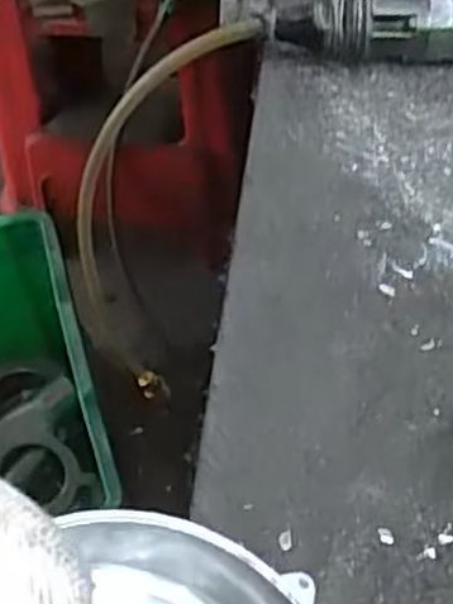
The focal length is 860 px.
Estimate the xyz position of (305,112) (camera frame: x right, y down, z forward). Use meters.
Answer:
(0.040, -0.092, 0.440)

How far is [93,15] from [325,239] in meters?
0.73

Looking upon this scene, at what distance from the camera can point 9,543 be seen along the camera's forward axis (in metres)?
0.20

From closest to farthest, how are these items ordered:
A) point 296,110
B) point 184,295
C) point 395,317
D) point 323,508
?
point 323,508, point 395,317, point 296,110, point 184,295

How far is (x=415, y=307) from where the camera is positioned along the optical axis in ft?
1.23

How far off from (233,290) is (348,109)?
0.12m

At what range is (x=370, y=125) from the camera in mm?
434

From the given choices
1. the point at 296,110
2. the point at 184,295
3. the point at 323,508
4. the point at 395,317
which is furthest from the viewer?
the point at 184,295

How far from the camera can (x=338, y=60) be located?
1.474 feet

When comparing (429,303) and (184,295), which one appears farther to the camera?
(184,295)

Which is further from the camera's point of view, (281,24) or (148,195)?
(148,195)

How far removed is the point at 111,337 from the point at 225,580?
3.280 feet

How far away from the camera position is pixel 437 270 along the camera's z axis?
1.260 ft

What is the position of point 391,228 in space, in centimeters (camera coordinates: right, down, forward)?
(7.6, -3.3, 39.9)

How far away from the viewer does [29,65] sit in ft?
4.44

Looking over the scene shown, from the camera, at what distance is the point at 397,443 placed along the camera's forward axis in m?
0.34

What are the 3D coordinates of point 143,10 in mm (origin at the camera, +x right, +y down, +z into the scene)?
(-91, -319, 1020)

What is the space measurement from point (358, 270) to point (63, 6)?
2.494ft

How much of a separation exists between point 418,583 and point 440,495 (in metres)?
0.04

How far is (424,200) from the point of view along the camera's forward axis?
0.41 metres

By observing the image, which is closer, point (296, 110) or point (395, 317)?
point (395, 317)

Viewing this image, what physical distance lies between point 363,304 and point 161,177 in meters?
0.88

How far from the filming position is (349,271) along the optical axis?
38.8 centimetres
